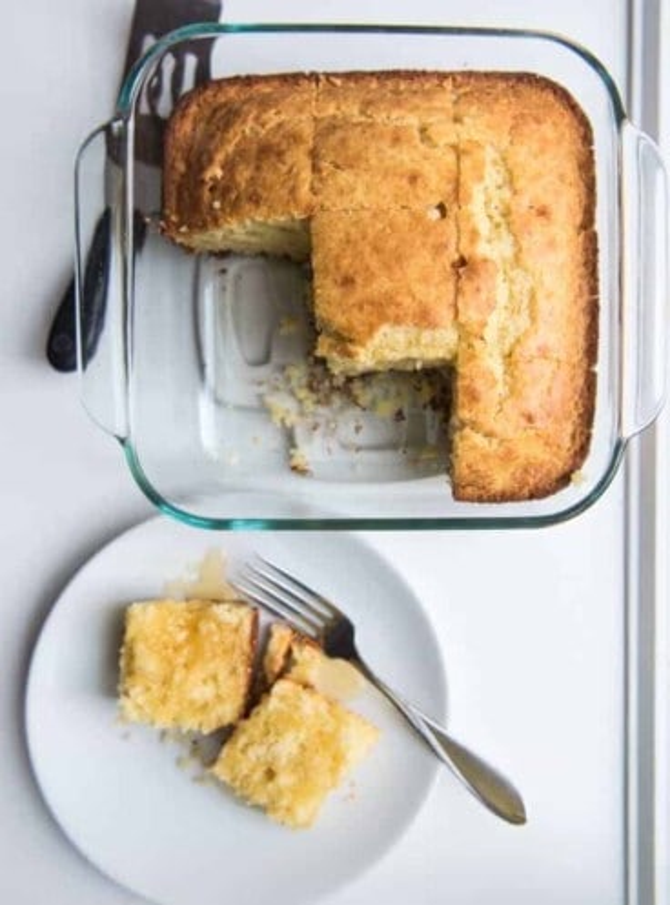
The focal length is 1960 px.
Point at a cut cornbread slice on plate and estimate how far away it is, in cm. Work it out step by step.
Position in the image: (294, 752)
Edges: (235, 791), (355, 714)
Size in pixels = √((355 - 235)² + (791 - 714)²) = 143 px
True size ≈ 6.5 cm
Depth = focal length · true size / size in pixels = 1960 · 6.5 / 143 = 89.1 cm
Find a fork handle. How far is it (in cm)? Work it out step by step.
Position in the image: (457, 758)
Edges: (357, 663), (525, 822)
Size in pixels = √((525 - 357)² + (822 - 663)²) = 231 px
True size ≈ 10.7 cm
Depth = focal length · true size / size in pixels = 1960 · 10.7 / 231 = 90.8 cm
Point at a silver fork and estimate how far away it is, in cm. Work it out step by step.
Position in the image: (345, 647)
Edges: (246, 563), (523, 818)
Size in pixels = √((523 - 246)² + (818 - 563)²) = 377 px
True size ≈ 17.3 cm
Depth = focal length · true size / size in pixels = 1960 · 17.3 / 377 = 89.9 cm
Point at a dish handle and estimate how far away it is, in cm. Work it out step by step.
Position in the image: (101, 277)
Edges: (101, 128), (108, 430)
Size in pixels = √((108 - 101)² + (430 - 128)²) = 302 px
True size ≈ 13.6 cm
Depth = focal length · true size / size in pixels = 1960 · 13.6 / 302 = 88.3 cm
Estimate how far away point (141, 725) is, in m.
0.905
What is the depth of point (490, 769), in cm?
91.2
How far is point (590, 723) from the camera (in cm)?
92.6
